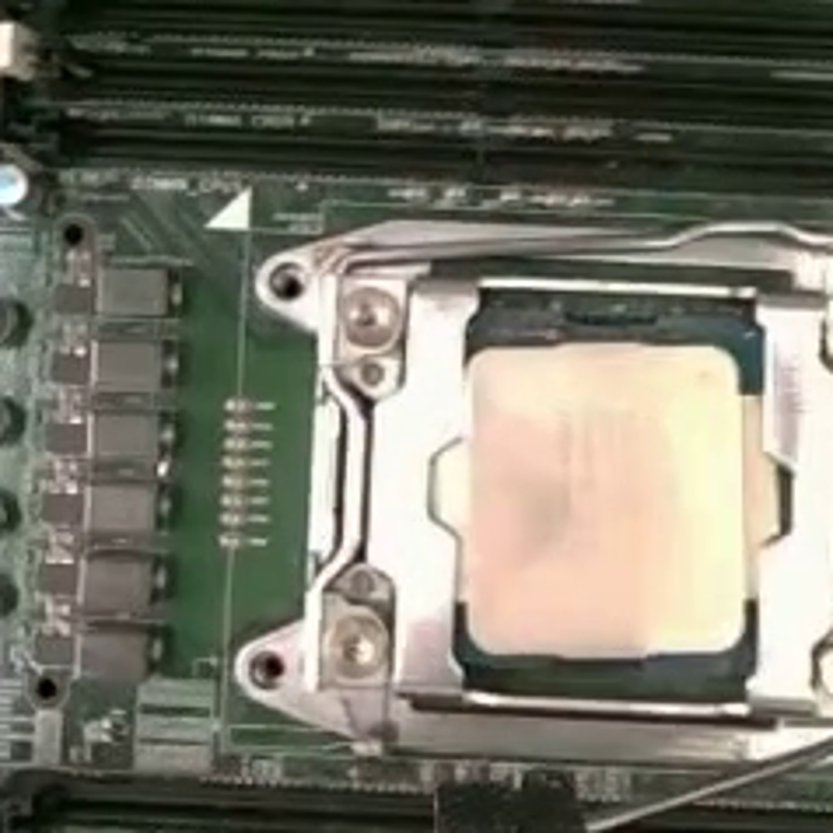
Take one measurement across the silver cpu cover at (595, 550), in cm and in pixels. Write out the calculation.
Physical span ≈ 7.4 cm
Endpoints: (586, 758), (610, 233)
Apparent span = √((610 - 586)² + (758 - 233)²) = 526 px
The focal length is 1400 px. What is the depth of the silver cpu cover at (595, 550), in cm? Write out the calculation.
Depth = focal length · physical span / apparent span = 1400 · 7.4 / 526 = 19.7 cm
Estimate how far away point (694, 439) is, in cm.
19.3
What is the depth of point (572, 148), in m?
0.202
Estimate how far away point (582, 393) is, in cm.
19.4
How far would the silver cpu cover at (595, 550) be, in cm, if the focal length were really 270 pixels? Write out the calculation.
Depth = focal length · physical span / apparent span = 270 · 7.4 / 526 = 3.8 cm
